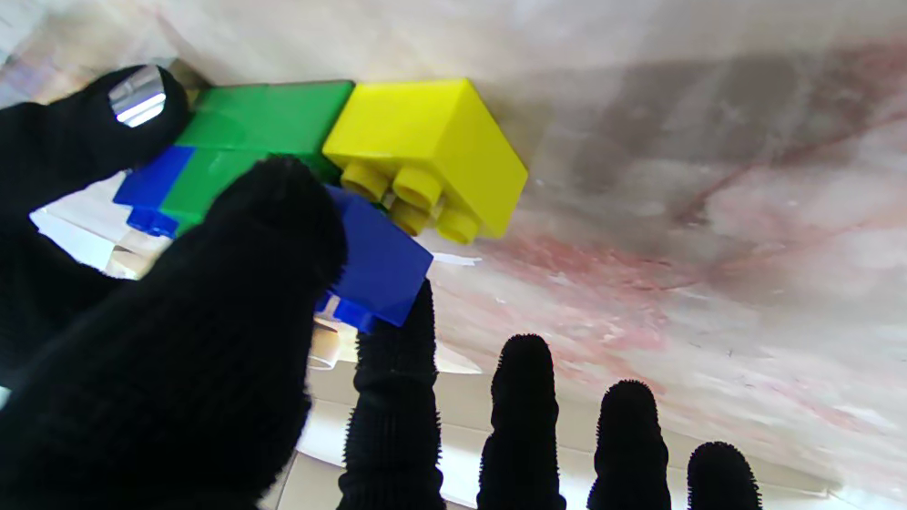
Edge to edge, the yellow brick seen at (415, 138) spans 45 mm.
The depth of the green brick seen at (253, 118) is 128 mm.
